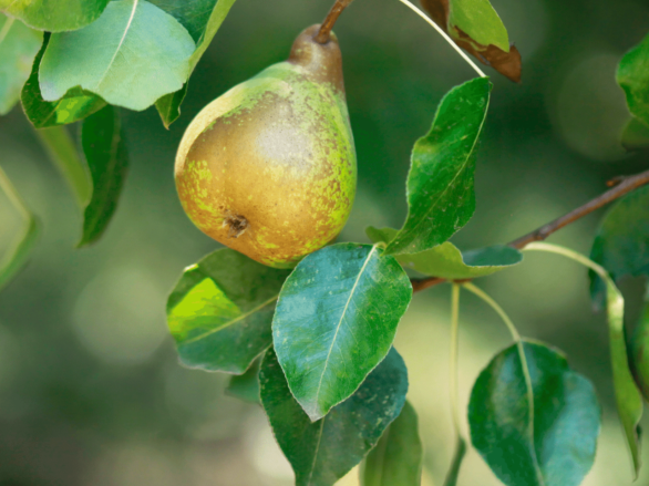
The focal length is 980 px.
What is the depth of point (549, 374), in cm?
42.4
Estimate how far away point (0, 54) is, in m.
0.48
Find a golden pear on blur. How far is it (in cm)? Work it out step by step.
Pixel: (273, 159)
Endpoints: (236, 250), (316, 26)
Size in the image = √((316 - 236)² + (250 - 26)²) = 238 px
Real size ≈ 8.4 cm
Distance from the camera = focal length × real size / size in the image = 980 × 8.4 / 238 = 34.6 cm
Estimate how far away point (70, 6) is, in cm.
33.1
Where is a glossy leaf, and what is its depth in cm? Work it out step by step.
Pixel: (445, 169)
Endpoints: (415, 251), (475, 79)
Size in the image = √((475 - 415)² + (251 - 79)²) = 182 px
Real size ≈ 6.0 cm
Distance from the camera = focal length × real size / size in the image = 980 × 6.0 / 182 = 32.3 cm
